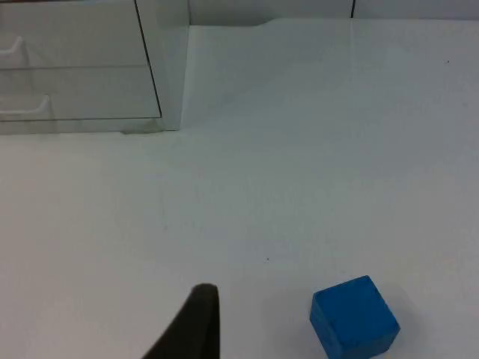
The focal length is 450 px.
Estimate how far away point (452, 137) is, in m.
0.525
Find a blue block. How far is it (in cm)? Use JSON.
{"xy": [353, 318], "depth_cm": 34.9}
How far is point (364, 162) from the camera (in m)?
0.512
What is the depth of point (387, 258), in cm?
43.5
